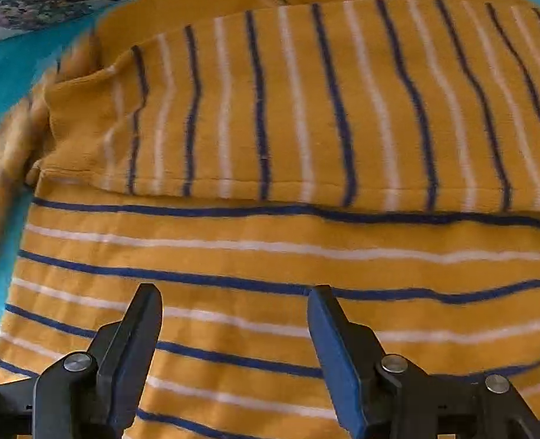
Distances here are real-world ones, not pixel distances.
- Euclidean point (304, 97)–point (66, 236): 6.9 inches
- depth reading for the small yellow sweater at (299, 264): 6.9 inches
